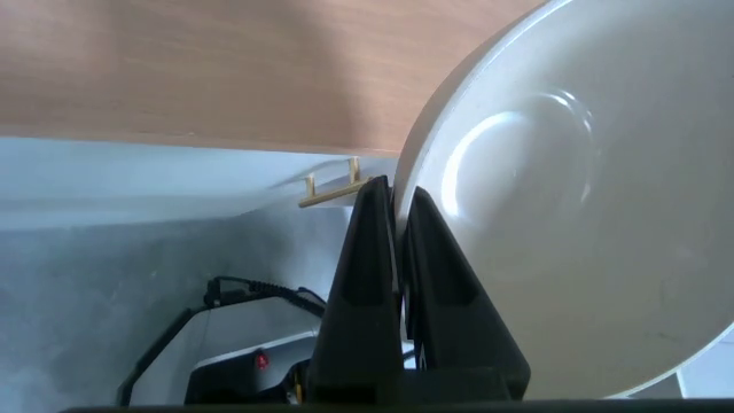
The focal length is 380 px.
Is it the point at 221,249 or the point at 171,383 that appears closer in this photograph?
the point at 171,383

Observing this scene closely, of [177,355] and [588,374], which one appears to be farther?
[177,355]

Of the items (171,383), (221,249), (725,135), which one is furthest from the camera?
(221,249)

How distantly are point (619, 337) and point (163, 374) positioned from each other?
26.92 inches

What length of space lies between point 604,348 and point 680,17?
116 mm

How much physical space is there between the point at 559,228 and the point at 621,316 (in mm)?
40

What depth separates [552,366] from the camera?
13.8cm

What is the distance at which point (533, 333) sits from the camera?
0.475 ft

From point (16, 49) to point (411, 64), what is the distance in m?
0.195

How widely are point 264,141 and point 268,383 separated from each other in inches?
28.94

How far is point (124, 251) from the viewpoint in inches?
30.19

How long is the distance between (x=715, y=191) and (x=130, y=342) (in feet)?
3.048

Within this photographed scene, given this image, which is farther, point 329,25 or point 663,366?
point 329,25

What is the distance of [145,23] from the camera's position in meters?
0.155

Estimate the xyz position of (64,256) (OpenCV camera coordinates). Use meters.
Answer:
(-0.579, 0.089, 0.707)

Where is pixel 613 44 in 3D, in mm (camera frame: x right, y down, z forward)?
(83, -56, 124)

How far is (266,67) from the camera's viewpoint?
187 millimetres

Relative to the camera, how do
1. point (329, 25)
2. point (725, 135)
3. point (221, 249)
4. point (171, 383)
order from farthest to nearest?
point (221, 249)
point (171, 383)
point (329, 25)
point (725, 135)

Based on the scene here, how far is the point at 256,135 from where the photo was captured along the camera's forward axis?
0.187 m

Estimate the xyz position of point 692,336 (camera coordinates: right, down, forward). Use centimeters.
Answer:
(11.6, 4.5, 13.0)

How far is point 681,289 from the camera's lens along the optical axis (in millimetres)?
136

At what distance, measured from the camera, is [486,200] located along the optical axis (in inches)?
6.05

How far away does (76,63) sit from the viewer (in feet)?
0.462
